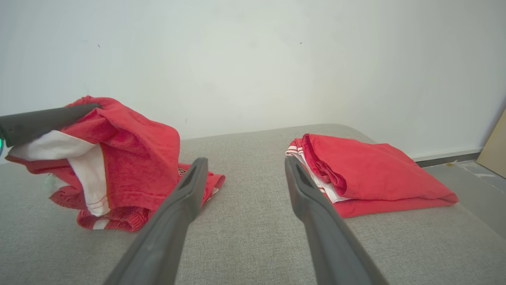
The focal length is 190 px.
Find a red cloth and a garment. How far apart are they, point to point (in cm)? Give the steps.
Red cloth: at (374, 176), depth ≈ 27.9 cm
Garment: at (109, 156), depth ≈ 20.9 cm
Offset in the image plane ≈ 33.4 cm
Depth offset = 27.9 - 20.9 = 7.0 cm
Total distance = sqrt(offset in the image plane^2 + depth offset^2) = sqrt(33.4^2 + 7.0^2) = 34.1 cm
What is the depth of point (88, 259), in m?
0.228
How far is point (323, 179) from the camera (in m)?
0.295
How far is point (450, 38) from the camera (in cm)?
58.1
